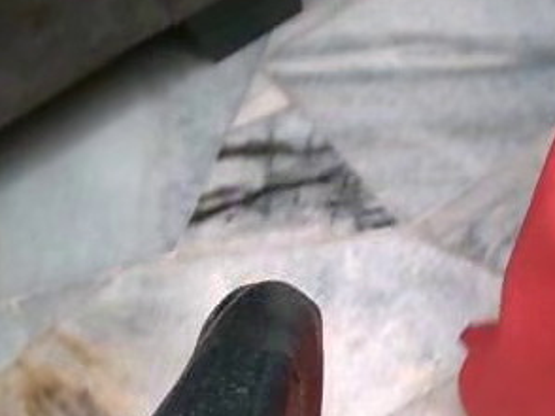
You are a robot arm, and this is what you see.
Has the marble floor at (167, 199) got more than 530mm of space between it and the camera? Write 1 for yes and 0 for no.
1
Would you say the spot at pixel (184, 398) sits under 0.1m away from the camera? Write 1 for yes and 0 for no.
1
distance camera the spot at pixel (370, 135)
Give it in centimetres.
Maybe 76.0cm.
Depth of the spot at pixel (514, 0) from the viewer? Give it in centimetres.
About 80.4cm.
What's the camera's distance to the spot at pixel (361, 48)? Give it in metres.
0.831m from the camera.
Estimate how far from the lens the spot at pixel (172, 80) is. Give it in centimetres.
Estimated at 88.7cm.
